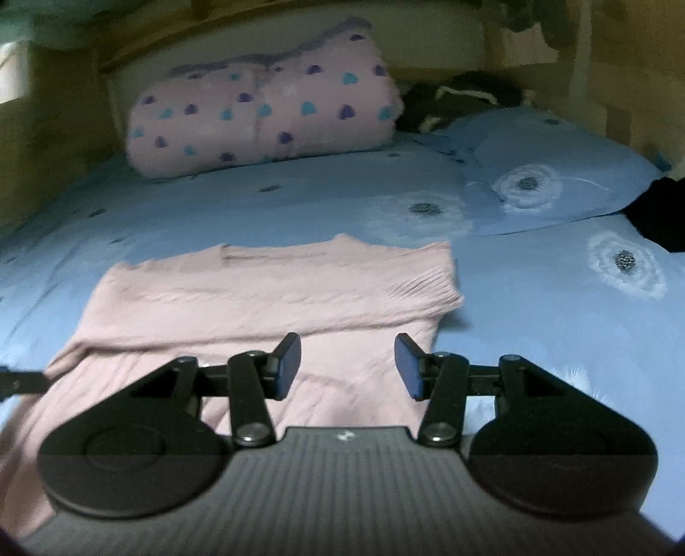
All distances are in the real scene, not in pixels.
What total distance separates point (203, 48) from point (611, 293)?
1.650m

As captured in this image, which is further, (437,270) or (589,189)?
(589,189)

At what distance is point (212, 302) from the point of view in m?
0.315

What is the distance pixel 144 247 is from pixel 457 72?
4.458 feet

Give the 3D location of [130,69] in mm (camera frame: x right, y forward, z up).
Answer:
(-1130, 1138, 1014)

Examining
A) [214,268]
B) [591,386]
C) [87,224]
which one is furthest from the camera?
[87,224]

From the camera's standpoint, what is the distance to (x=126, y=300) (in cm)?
30.4

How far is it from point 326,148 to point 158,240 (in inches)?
21.17

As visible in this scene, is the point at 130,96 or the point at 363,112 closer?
the point at 363,112

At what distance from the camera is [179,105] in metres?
0.780

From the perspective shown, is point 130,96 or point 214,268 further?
point 130,96

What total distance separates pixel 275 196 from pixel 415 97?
2.689 feet

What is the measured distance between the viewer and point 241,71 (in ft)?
2.653

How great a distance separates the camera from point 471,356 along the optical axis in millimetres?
235

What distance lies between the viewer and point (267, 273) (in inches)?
13.57

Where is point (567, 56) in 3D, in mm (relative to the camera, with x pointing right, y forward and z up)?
(626, 592, 588)

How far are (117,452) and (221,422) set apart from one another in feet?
0.564

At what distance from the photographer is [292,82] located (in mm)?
764

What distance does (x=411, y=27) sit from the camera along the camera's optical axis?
1.081 m

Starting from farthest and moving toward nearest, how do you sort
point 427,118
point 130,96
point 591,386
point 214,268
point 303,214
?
point 130,96 > point 427,118 > point 303,214 > point 214,268 > point 591,386

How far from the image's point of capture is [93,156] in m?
1.153

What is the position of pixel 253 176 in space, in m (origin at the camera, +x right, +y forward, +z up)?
(-0.250, 0.809, 0.234)

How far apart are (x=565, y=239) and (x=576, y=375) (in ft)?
0.775
